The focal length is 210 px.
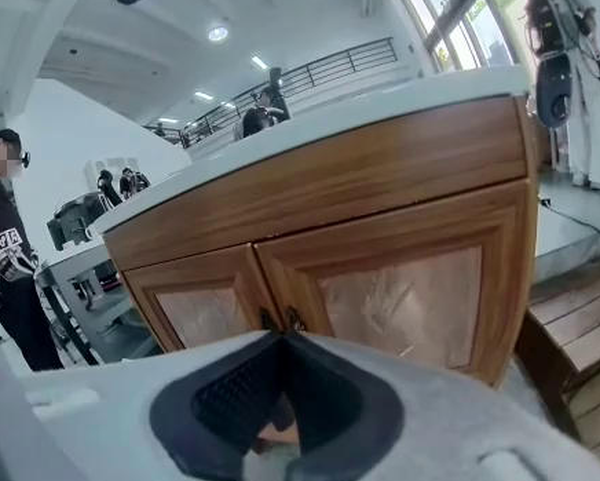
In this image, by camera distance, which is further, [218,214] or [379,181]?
[218,214]

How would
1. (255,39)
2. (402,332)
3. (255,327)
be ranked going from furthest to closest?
(255,39) > (255,327) > (402,332)

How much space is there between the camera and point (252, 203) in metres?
0.197

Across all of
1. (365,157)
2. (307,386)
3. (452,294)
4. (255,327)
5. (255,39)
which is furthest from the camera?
(255,39)

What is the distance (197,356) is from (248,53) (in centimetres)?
668.4

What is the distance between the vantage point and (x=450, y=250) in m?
0.173

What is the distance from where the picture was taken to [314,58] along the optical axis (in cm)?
467.1

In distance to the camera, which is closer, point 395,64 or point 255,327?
point 255,327

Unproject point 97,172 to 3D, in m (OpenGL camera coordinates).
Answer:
(-3.232, 1.042, -2.363)

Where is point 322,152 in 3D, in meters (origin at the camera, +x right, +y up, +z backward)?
(0.020, 0.074, -0.167)

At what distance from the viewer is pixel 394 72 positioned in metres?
4.431

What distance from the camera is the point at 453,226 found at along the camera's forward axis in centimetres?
16.2

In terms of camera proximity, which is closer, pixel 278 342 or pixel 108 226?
pixel 278 342

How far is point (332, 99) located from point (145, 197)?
6.318 metres

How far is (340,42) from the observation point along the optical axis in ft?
14.081

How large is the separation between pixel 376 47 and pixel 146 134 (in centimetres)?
635.2

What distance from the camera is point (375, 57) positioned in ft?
14.574

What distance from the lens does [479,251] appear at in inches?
6.65

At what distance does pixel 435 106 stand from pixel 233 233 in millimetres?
221

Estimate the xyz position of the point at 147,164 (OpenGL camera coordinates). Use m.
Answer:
(-3.128, 1.541, -3.502)

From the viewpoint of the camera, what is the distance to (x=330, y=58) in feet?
15.196

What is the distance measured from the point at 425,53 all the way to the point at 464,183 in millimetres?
5975

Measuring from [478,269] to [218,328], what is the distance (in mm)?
336
